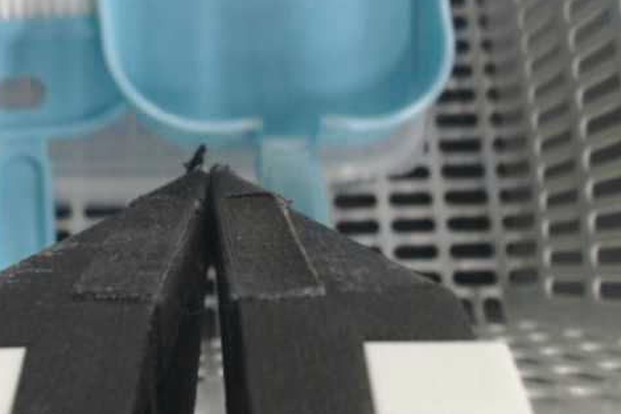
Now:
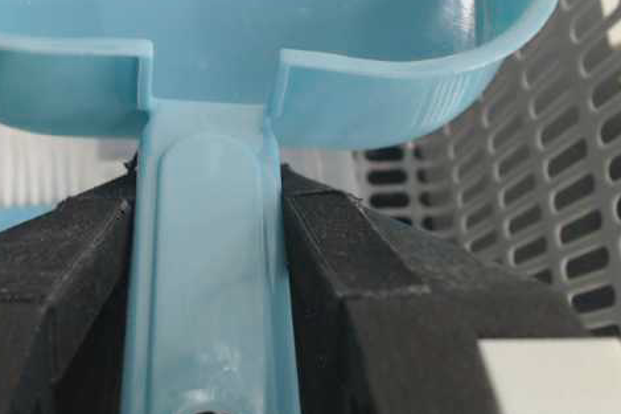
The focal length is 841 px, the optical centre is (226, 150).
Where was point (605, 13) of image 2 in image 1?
out of view
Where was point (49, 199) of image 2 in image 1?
[101, 8]
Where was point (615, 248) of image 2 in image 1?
out of view
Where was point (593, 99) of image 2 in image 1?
out of view
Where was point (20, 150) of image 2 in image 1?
out of view
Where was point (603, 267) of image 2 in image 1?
out of view
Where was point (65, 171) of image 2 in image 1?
out of view
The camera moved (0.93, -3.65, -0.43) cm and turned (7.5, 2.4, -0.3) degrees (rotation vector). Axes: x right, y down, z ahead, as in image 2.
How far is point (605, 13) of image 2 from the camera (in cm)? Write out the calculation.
Match in image 1: out of view, so can't triangulate
Depth ≈ 35.3 cm
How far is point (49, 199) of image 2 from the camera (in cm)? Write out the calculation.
Match in image 1: (101, 8)
Lens distortion: small
Without the rotation = (101, 8) rotated by (-7.5, -2.4, 0.3) degrees = (67, 118)
Disparity in y = 118 - 199 = -81 px
Pixels from centre = 118 - 150 = -32 px
Depth = (focal length * move down - pixels from centre * move ahead) / disparity = (841 * (-3.65) - (-32) * (-0.43)) / (-81) = (-3069.65 - 13.76) / (-81) = -3083.41 / (-81) = 38.1 cm
